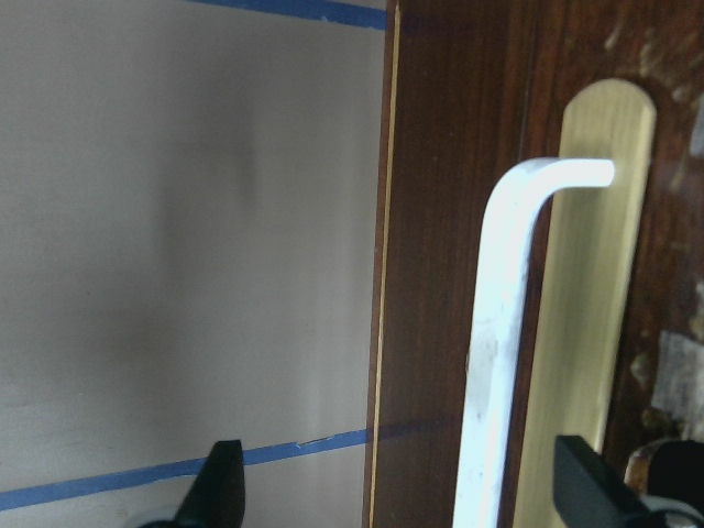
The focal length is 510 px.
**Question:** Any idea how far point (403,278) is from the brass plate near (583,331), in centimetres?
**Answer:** ~13.3 centimetres.

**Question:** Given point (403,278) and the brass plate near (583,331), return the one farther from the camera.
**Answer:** Point (403,278).

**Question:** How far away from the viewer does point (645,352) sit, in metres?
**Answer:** ~0.144 metres.

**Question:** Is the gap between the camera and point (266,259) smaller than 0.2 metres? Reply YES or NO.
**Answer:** NO.

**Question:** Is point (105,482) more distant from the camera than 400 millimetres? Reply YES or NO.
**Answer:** NO.

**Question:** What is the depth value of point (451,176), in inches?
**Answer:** ~9.3 inches.

